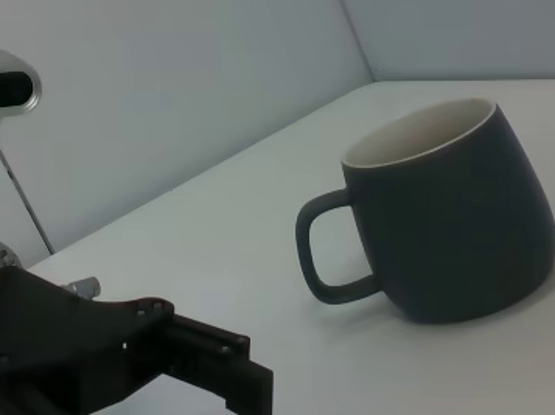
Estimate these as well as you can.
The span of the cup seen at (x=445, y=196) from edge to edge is 13.3 centimetres.
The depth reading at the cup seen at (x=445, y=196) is 44.2 centimetres.
